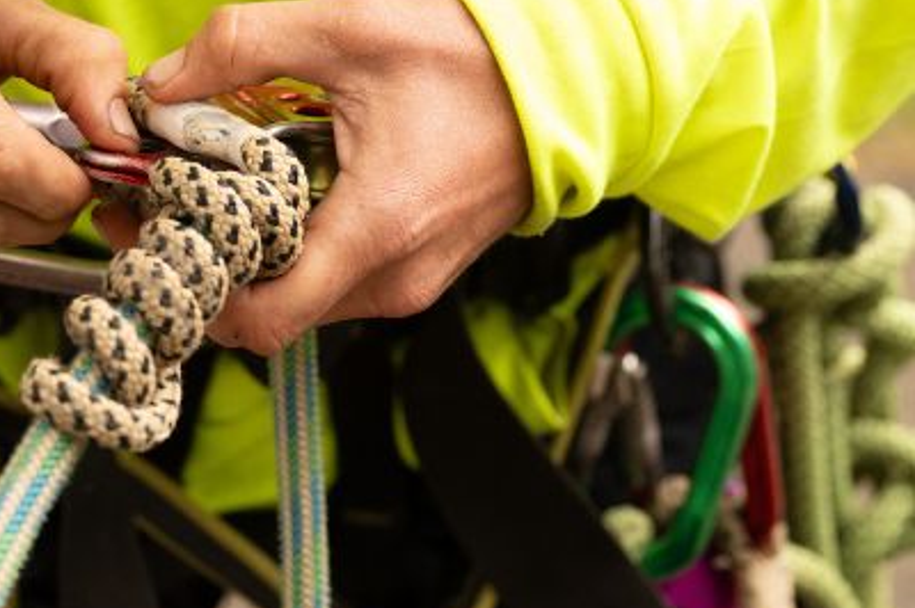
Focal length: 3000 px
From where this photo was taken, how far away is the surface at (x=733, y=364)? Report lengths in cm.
Approximately 110.6 cm.
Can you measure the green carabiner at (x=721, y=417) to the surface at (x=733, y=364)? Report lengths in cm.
Close to 2.2 cm.
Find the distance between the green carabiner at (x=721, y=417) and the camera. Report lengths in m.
I'd estimate 1.114 m.
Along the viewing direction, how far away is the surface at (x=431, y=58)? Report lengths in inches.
Approximately 34.5 in.
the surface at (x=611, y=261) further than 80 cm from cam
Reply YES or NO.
YES
